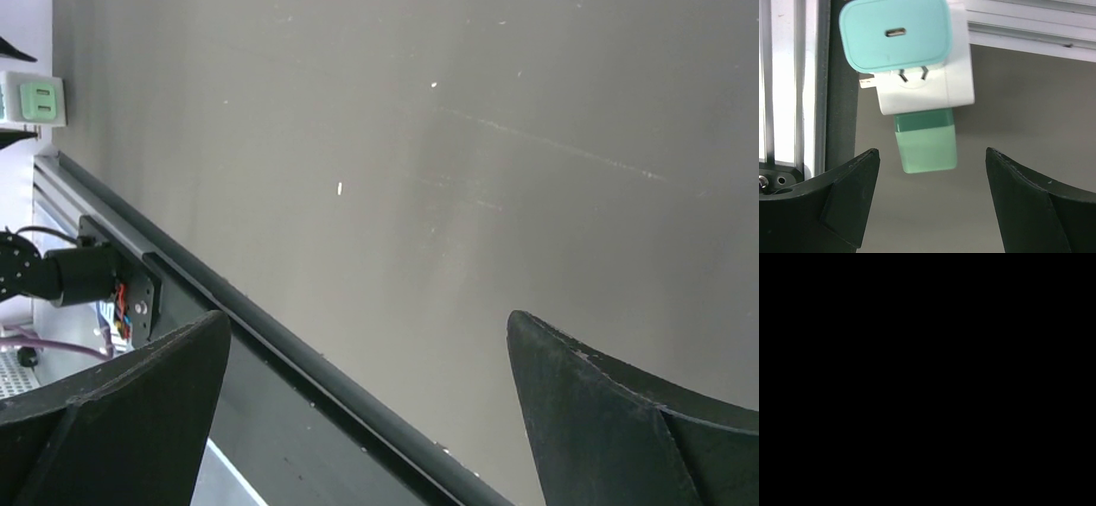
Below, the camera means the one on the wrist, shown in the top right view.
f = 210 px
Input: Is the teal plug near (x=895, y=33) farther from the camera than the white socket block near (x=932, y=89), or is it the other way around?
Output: white socket block
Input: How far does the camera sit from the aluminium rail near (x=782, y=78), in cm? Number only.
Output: 18.5
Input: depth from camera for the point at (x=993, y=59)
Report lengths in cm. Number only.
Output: 17.6
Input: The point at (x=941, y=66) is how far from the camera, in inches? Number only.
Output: 4.6
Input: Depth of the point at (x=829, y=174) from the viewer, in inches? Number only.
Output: 3.8
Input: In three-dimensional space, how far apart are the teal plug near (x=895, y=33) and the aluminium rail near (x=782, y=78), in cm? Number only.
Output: 16.0
